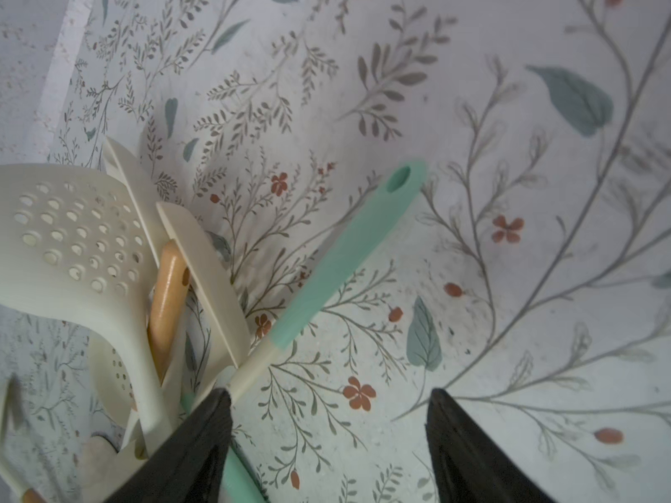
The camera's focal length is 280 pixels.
the point at (597,451) camera depth: 11.7 cm
nearer to lens (the point at (404,218) / the point at (75,176)): The point at (404,218)
range to the point at (380,477): 16.1 cm
point-to-point distance the point at (404,218)–the point at (597,451): 11.8 cm
